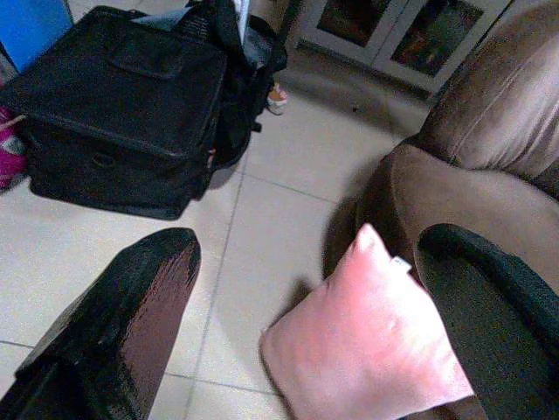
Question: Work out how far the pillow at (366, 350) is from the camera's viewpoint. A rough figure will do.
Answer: approx. 0.53 m

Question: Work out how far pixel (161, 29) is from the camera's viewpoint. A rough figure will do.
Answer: approx. 0.94 m

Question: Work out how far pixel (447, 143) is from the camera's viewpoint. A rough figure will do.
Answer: approx. 0.70 m

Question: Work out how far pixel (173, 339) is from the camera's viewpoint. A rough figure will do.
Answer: approx. 0.09 m

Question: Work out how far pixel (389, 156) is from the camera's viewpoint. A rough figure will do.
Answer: approx. 0.78 m

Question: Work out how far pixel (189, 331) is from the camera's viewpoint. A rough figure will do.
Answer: approx. 0.75 m

